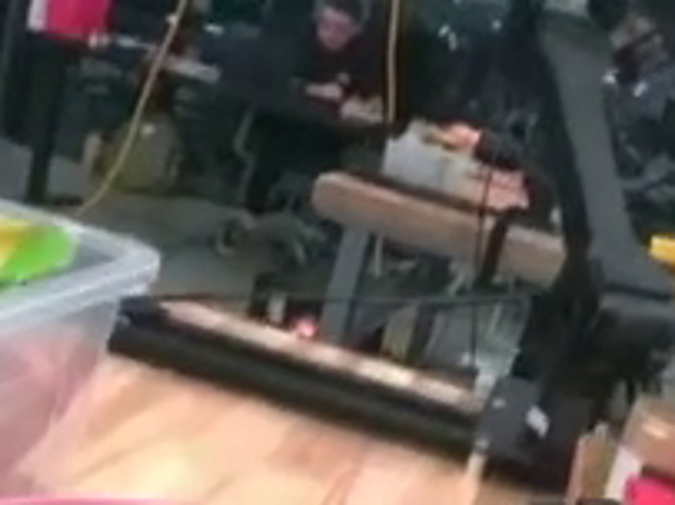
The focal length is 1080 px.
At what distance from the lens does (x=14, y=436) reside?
0.431 meters

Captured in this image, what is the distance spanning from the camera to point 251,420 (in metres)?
0.754

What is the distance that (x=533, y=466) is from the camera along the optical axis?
0.736 m

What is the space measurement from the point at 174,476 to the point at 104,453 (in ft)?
0.146

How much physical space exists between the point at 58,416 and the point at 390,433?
1.168ft

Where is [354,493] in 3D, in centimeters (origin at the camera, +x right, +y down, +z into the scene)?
(1.2, 15.0, 66.4)

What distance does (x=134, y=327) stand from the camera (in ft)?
2.784

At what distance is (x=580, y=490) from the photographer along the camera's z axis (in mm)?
628

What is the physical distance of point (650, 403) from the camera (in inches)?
23.25

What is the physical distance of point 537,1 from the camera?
2.732 feet

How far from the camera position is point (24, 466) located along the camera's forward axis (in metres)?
0.454

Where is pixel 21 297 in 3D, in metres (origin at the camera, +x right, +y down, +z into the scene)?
(-0.103, 0.016, 0.376)

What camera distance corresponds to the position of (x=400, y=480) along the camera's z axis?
70.1 cm

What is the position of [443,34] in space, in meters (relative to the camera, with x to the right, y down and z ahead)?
(0.495, -0.966, 4.927)
